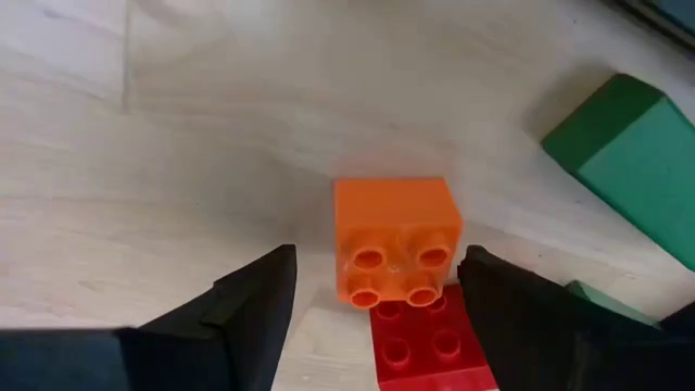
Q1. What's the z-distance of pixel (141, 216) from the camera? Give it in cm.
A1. 10.4 cm

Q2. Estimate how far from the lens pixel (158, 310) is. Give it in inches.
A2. 5.2 in

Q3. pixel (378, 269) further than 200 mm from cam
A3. no

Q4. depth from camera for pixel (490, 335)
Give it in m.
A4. 0.088 m

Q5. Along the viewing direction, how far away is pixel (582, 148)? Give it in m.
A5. 0.086 m

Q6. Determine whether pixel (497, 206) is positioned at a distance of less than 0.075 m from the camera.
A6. no

